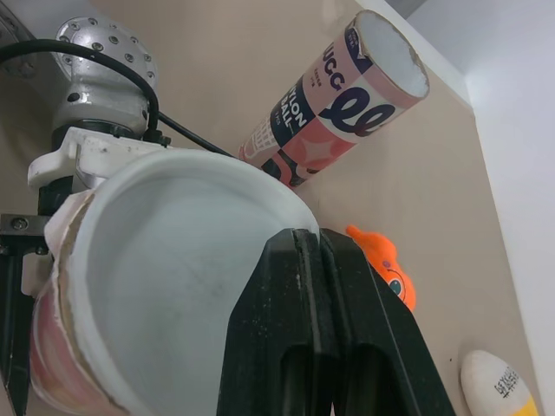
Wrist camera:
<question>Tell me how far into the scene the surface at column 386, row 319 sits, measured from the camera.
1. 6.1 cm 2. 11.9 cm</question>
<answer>1.</answer>
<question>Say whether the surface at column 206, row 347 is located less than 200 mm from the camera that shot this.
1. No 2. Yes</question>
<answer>2.</answer>
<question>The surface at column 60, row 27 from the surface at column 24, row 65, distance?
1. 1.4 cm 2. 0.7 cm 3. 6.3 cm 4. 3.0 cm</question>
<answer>4.</answer>
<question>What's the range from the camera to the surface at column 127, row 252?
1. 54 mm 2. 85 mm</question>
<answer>2.</answer>
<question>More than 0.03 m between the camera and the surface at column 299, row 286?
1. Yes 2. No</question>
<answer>1.</answer>
